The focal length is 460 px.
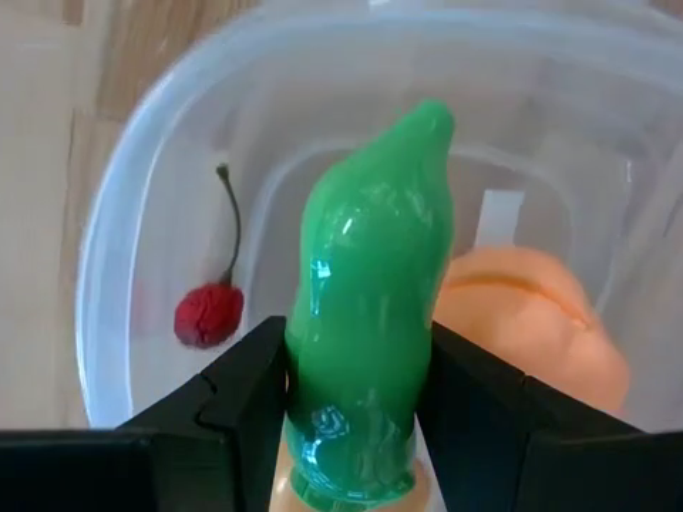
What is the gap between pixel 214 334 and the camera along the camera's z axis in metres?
0.13

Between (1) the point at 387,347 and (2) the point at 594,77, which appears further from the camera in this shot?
(2) the point at 594,77

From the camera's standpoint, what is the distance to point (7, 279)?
13.2cm

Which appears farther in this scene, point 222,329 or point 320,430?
point 222,329

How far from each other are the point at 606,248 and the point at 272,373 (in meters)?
0.12

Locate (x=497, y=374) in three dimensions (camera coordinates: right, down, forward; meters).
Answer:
(0.025, 0.019, 0.076)

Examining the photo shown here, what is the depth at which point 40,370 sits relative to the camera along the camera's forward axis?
5.70 inches

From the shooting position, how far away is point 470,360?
0.270 feet

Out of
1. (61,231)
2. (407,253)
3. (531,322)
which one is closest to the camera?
(407,253)

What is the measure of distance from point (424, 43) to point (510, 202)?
5.2 cm

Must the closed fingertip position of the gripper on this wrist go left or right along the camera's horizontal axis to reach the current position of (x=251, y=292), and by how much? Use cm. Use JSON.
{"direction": "left", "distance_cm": 3.2}

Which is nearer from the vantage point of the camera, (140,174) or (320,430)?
(320,430)

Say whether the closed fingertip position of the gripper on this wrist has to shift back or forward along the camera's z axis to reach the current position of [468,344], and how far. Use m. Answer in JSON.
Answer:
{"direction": "back", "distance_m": 0.019}

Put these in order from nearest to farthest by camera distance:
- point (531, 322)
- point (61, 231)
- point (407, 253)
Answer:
1. point (407, 253)
2. point (531, 322)
3. point (61, 231)

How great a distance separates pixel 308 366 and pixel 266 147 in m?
0.07

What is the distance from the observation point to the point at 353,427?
0.09m

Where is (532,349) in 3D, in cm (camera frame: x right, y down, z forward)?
(4.2, 2.1, 10.4)

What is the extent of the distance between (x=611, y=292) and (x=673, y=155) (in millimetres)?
45

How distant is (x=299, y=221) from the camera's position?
13.5 cm

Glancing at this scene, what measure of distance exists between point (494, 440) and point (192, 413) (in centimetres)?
4.4

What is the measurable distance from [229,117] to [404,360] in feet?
0.27

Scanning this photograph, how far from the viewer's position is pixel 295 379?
3.41 inches

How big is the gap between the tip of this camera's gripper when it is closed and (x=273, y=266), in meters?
0.04

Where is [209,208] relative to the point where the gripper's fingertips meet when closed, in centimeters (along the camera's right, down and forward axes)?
(-4.2, -3.4, 2.2)

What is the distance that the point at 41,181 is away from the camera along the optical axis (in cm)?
12.3

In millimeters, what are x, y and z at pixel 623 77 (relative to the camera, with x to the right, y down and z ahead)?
(78, -49, 132)

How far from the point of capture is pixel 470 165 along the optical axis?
134 mm
